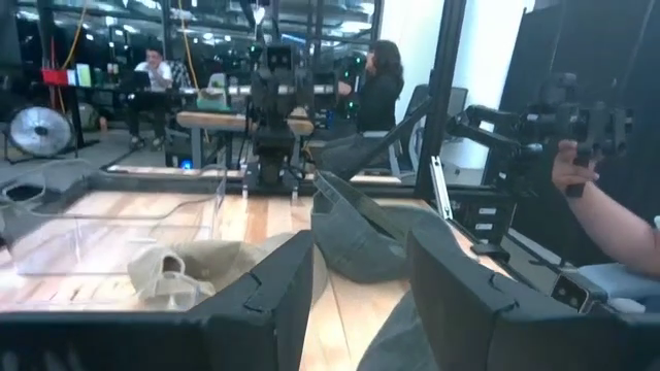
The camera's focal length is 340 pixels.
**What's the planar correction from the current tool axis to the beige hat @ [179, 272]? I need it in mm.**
left: 149 mm / down: 120 mm

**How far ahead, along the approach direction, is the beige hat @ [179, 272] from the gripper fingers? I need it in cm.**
16.2 cm

